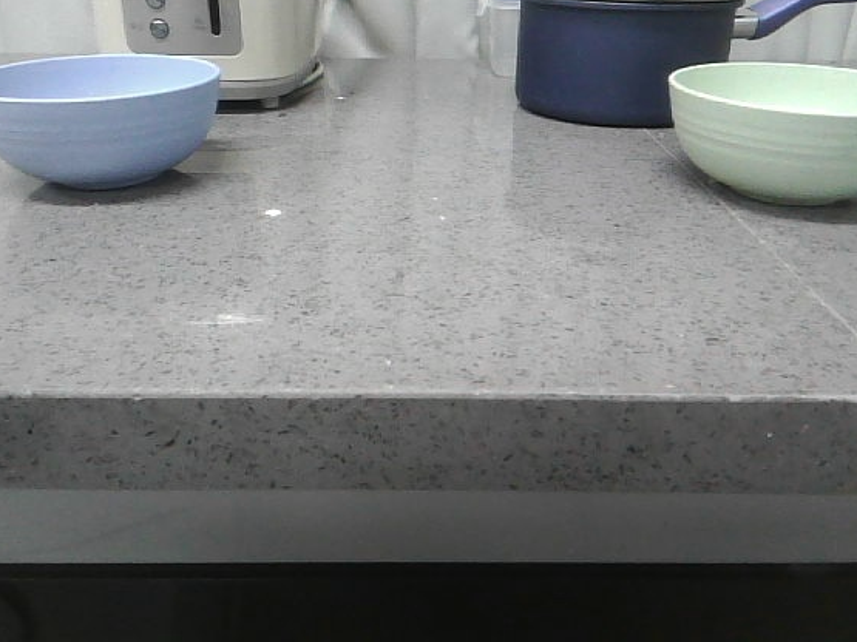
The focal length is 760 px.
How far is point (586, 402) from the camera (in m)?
0.243
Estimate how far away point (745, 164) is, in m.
0.375
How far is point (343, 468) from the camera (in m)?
0.255
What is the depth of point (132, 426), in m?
0.248
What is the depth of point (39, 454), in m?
0.251
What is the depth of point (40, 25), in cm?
82.1
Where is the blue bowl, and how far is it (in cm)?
(87, 122), 37.0 cm
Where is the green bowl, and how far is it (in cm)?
(780, 133), 35.5 cm
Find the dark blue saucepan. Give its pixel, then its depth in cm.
(586, 64), 53.3 cm
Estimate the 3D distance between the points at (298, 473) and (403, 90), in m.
0.692
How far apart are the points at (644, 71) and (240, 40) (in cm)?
29.1
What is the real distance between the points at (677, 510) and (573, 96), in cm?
33.8
